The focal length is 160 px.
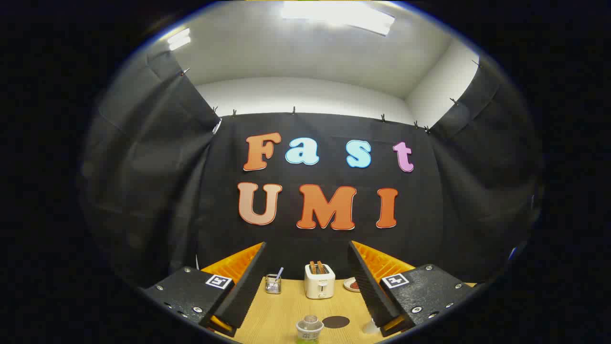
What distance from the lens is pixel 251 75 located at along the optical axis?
2189 millimetres

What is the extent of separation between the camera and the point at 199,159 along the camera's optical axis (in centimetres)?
95.0

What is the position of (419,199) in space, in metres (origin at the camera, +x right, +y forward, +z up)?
(0.807, 0.937, -0.184)

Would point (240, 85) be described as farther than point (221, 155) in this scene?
Yes

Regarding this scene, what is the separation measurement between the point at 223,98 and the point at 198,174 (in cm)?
200.7

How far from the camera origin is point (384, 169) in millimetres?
1009

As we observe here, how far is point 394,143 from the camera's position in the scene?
113.0 centimetres

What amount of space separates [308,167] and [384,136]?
71.3cm

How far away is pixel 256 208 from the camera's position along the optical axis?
2.886ft

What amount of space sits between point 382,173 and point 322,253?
0.707 m

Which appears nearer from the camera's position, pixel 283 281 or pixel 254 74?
pixel 283 281

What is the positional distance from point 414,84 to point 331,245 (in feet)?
11.330

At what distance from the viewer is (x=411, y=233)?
0.840 m

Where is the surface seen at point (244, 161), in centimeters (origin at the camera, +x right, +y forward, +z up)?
(-45.4, 101.5, 13.5)

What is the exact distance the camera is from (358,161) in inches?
40.00

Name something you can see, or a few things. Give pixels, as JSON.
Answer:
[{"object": "wooden table", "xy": [282, 310]}]

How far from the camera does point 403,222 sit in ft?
2.851

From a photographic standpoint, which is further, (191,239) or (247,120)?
(247,120)
